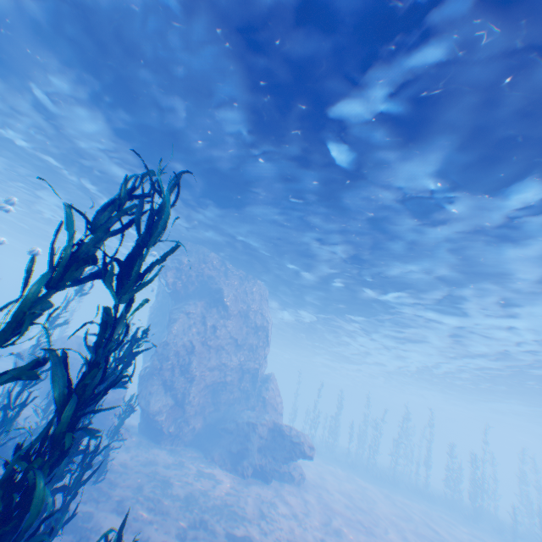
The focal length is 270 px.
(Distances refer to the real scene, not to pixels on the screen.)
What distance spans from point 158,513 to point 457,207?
589 inches

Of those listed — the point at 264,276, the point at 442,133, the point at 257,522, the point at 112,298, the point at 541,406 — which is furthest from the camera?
the point at 112,298

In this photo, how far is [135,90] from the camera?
390 inches

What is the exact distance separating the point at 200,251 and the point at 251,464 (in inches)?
557

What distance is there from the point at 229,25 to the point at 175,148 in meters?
5.88

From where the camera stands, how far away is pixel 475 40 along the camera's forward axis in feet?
19.3

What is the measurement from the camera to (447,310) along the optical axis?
17484 millimetres

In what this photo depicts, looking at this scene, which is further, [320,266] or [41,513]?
[320,266]

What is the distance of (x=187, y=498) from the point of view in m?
10.7

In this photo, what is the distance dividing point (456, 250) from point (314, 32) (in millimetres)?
10288

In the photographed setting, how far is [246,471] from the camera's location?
15.3 m

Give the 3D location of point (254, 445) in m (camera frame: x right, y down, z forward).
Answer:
(-0.99, 10.41, 16.20)

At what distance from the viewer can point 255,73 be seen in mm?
7992

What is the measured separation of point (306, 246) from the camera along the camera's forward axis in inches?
627

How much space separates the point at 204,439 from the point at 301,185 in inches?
666

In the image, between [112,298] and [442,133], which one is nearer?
[442,133]

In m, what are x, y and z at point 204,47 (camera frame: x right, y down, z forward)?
(-1.91, -6.44, 7.79)

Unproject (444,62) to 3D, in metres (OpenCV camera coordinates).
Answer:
(4.08, -4.92, 6.38)

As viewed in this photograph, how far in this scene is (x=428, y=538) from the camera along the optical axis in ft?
52.0

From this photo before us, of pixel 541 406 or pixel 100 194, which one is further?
pixel 541 406

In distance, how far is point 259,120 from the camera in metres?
9.38

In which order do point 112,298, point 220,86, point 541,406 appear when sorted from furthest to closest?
point 112,298, point 541,406, point 220,86

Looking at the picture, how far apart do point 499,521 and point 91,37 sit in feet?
149
